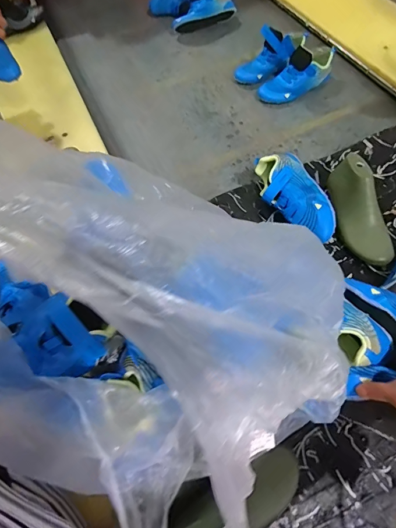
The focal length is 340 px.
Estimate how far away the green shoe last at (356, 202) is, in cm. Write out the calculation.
Edges: (348, 153), (379, 266)
Physical size ≈ 21.6 cm
Apparent size = √((379 - 348)² + (266 - 153)²) = 117 px
Distance from the camera = focal length · physical size / apparent size = 340 · 21.6 / 117 = 62.8 cm
